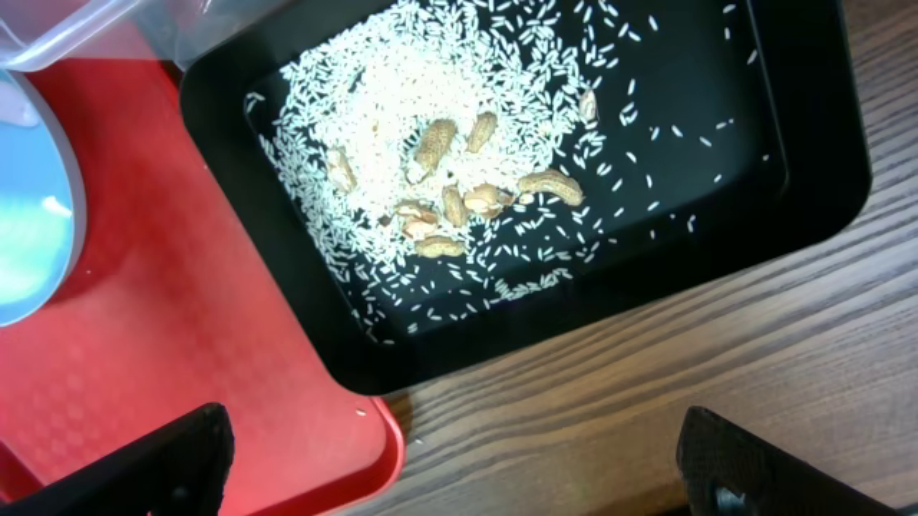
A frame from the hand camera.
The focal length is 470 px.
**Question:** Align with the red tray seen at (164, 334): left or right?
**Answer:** For the red tray seen at (164, 334), it's left.

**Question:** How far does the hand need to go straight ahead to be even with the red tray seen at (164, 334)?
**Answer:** Around 17.5 centimeters to go.

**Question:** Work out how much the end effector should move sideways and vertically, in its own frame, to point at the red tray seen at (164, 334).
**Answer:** It's 18.7 centimeters to the left and 9.7 centimeters down.

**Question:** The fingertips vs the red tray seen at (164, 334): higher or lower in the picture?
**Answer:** In the picture, the fingertips appear lower than the red tray seen at (164, 334).

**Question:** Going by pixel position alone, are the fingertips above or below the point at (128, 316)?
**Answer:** In the photo, the fingertips are below the point at (128, 316).

